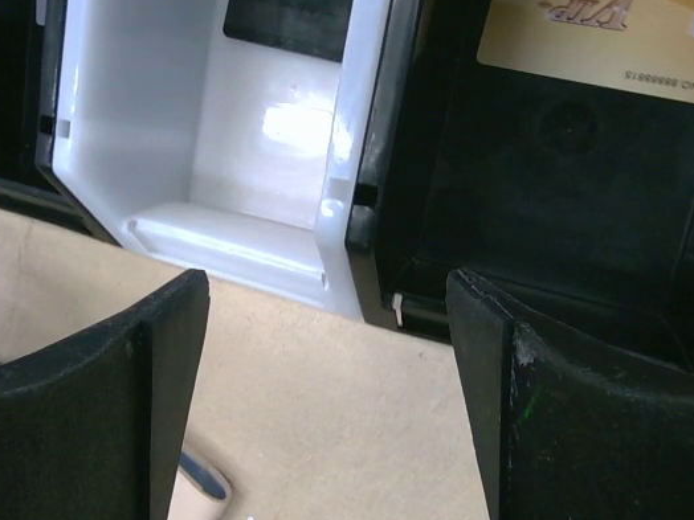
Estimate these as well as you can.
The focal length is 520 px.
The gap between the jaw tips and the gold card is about 6.2 inches.
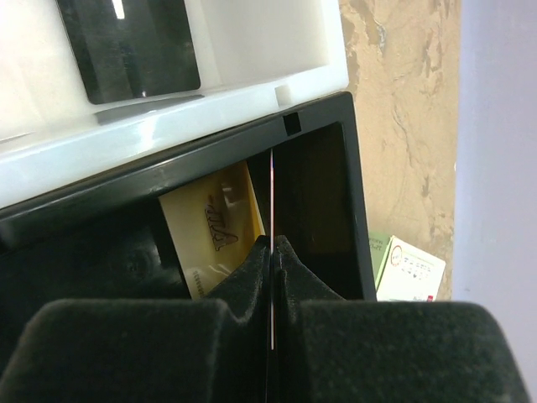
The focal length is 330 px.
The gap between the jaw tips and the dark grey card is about 4.1 inches.
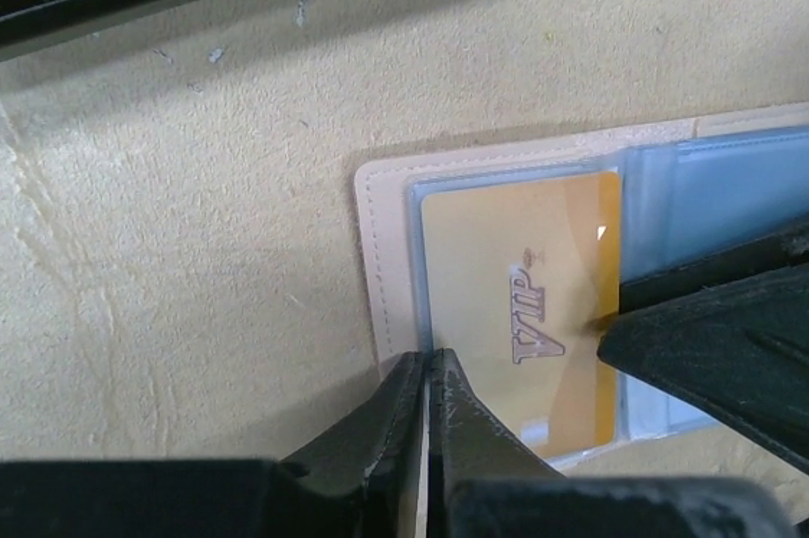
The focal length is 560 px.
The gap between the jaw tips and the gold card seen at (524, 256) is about 1.5 inches.
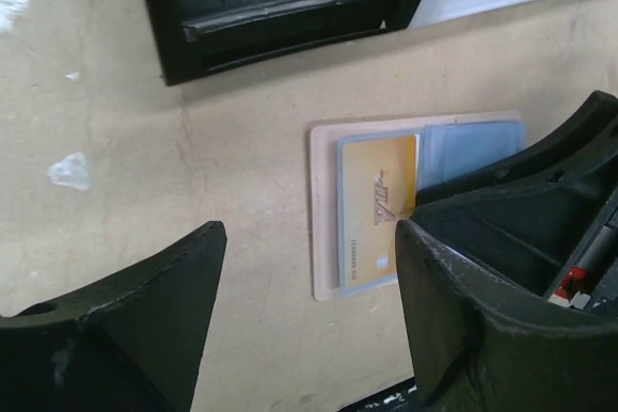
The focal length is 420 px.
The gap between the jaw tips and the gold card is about 4.3 inches.
